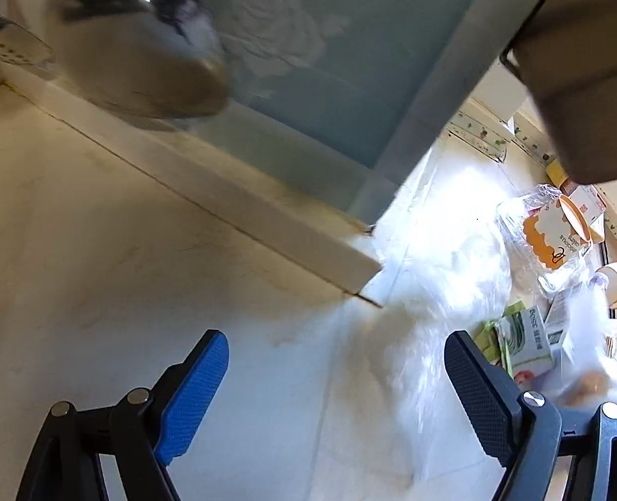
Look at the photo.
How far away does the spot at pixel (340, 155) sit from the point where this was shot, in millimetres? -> 130
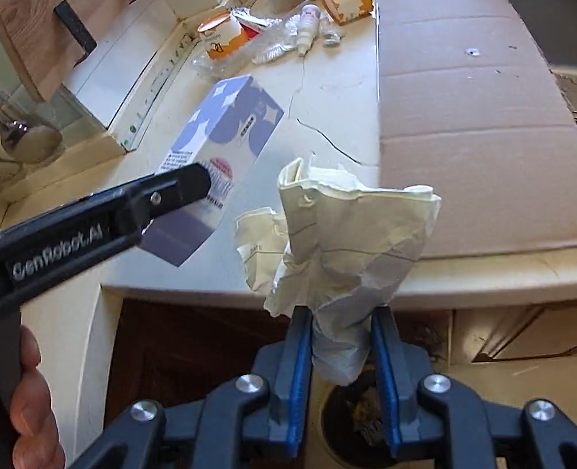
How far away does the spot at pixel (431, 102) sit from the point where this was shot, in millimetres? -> 254
